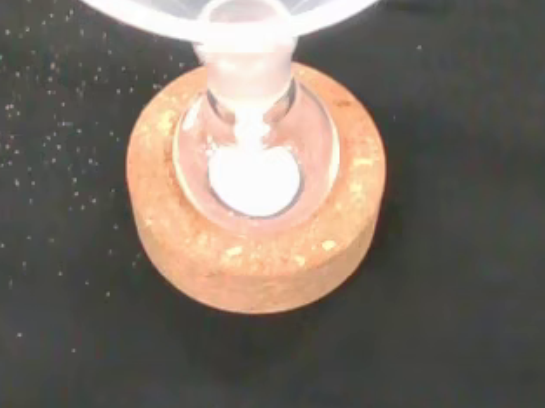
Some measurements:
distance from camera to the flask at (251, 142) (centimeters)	31.0
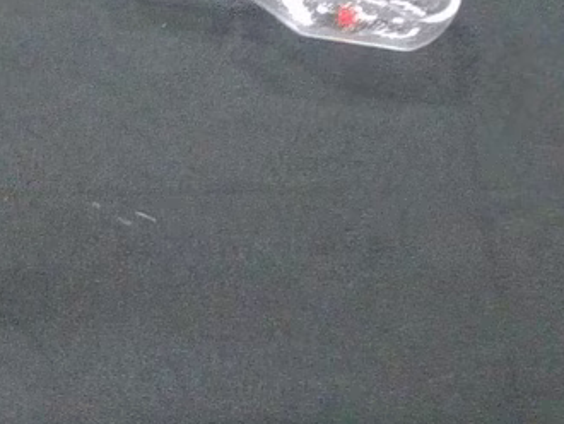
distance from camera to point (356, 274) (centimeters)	28.8
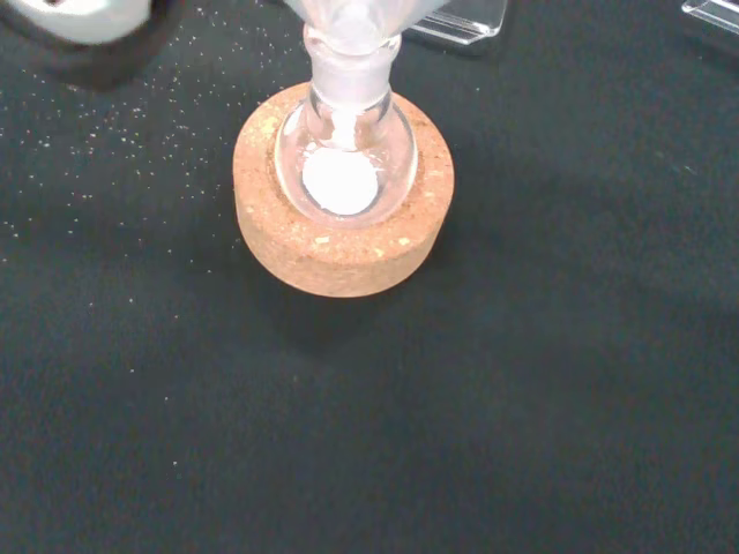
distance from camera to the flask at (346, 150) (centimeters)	23.4
